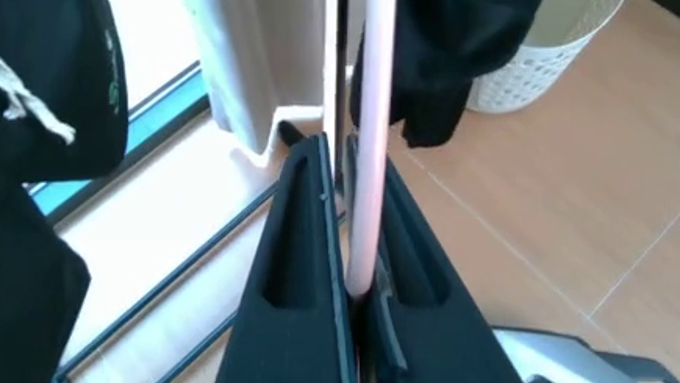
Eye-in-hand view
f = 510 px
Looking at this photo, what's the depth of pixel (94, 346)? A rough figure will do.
Roughly 1.1 m
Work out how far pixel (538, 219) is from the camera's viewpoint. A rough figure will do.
Roughly 1.2 m
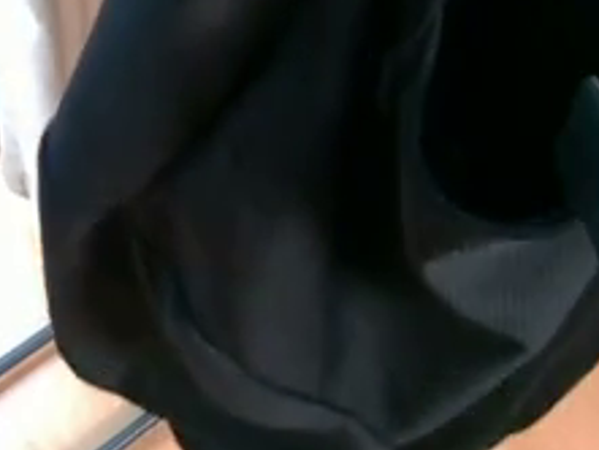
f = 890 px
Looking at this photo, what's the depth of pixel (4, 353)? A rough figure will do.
Roughly 1.1 m
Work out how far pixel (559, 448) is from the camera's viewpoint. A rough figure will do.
Roughly 1.2 m
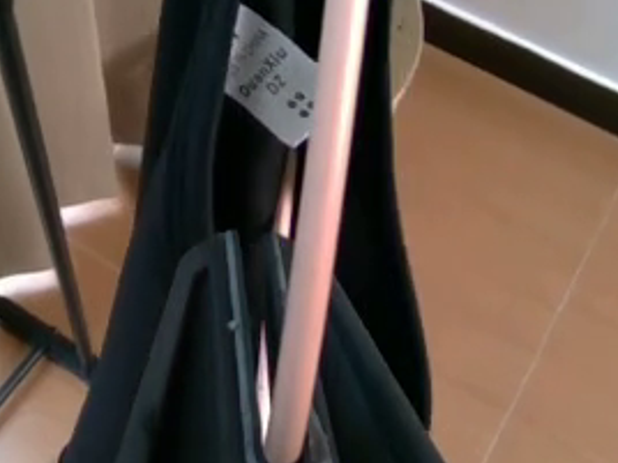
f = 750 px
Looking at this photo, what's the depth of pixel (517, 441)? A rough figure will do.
Roughly 1.2 m
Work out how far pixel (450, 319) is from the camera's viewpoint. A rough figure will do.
Roughly 1.3 m
